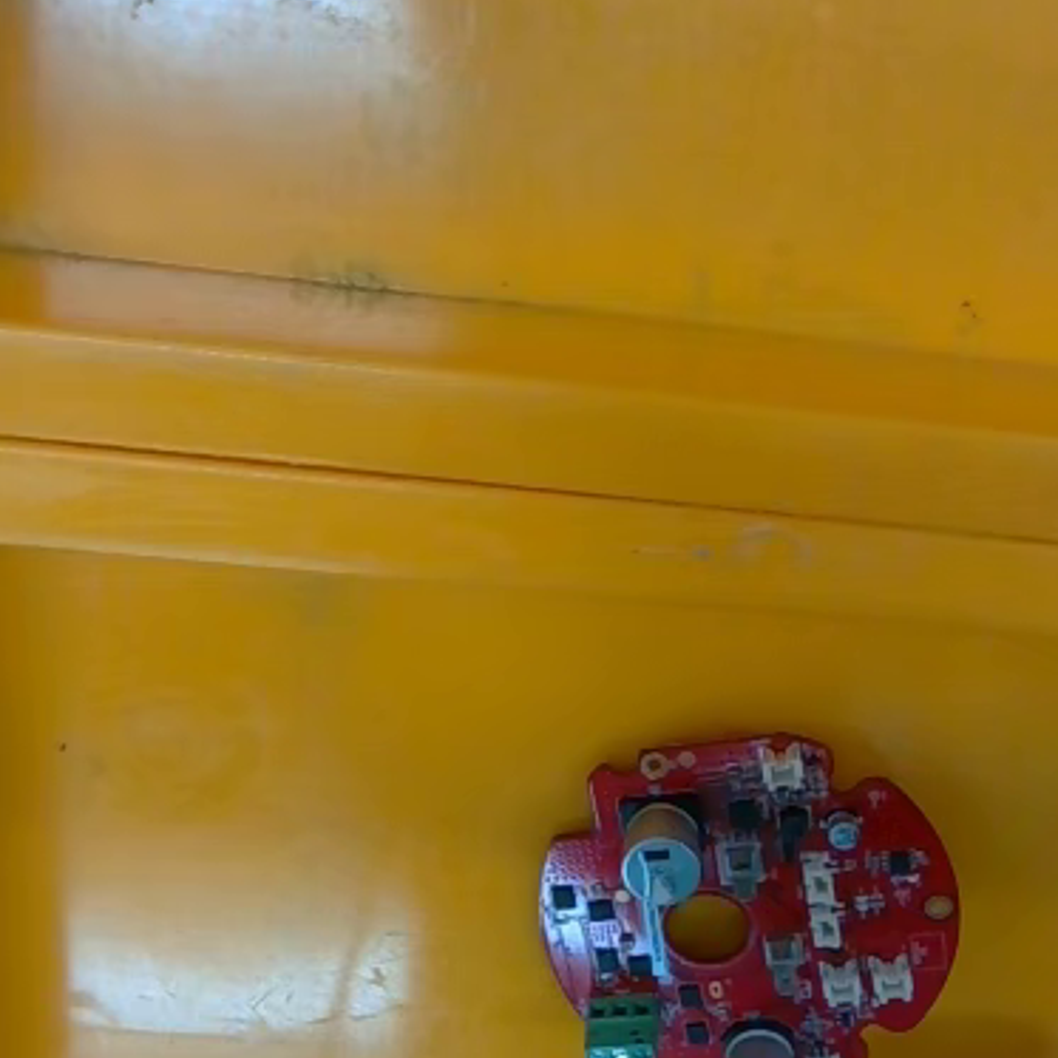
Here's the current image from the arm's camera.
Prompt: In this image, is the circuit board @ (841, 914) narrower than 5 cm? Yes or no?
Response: no

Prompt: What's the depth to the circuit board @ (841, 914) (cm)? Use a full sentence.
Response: The range from the camera to the circuit board @ (841, 914) is 24.2 cm.

